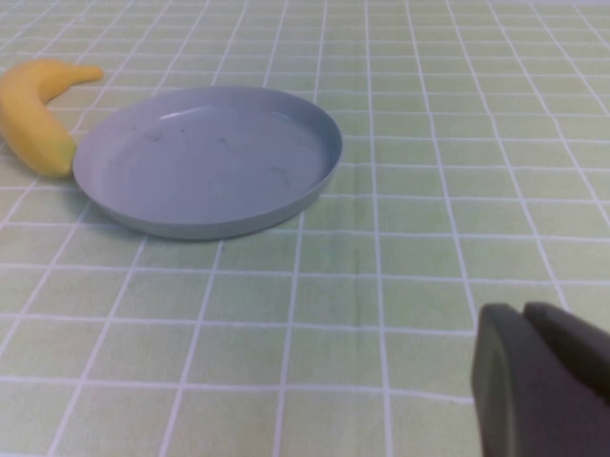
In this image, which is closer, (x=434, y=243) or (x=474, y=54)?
(x=434, y=243)

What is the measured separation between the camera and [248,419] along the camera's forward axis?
269 mm

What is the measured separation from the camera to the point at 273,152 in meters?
0.437

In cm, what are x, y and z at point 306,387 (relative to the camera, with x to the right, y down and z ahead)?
(0.2, 7.1, 28.2)

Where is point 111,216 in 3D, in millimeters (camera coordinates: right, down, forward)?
(-121, -15, 366)

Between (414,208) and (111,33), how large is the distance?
16.83 inches

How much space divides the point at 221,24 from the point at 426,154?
33.5 cm

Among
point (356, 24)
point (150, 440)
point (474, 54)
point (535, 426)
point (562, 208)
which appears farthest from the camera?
point (356, 24)

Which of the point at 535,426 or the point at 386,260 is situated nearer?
the point at 535,426

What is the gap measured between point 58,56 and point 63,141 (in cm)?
22.7

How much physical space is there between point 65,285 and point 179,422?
119 mm

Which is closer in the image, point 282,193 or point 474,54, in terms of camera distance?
point 282,193

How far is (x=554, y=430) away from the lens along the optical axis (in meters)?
0.071

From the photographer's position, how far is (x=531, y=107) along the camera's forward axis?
495mm

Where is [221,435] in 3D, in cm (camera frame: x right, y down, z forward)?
(-3.7, 8.8, 26.4)

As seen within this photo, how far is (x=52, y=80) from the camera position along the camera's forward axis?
499 mm

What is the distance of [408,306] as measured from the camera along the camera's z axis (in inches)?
12.63

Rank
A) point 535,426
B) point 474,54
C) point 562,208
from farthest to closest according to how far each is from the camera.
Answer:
point 474,54
point 562,208
point 535,426

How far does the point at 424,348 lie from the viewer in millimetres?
299

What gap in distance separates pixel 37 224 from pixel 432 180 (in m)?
0.267

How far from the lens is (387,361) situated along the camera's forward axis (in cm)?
29.3

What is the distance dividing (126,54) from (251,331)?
1.313ft

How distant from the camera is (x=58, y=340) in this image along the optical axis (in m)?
0.305
